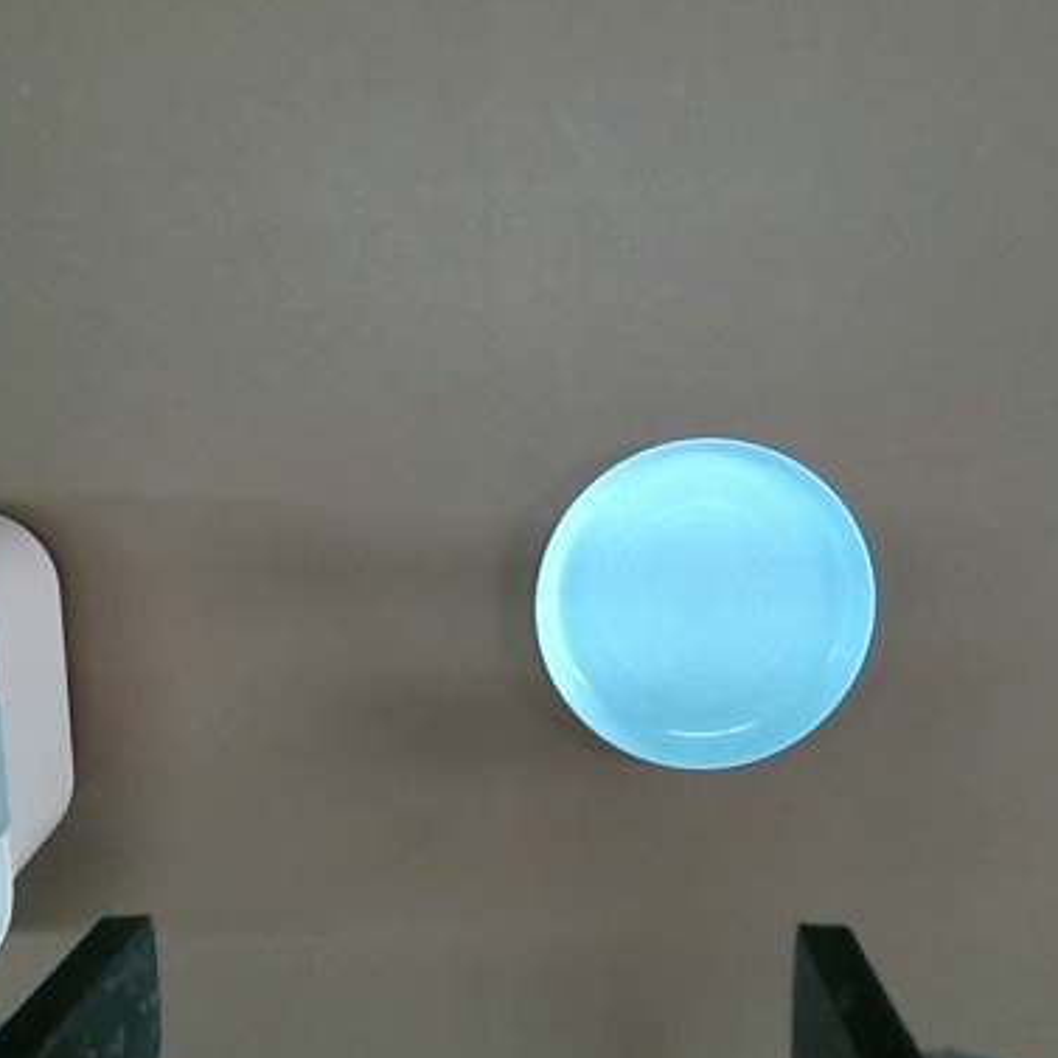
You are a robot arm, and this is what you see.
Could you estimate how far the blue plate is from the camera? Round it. 60 centimetres.
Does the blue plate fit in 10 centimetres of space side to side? No.
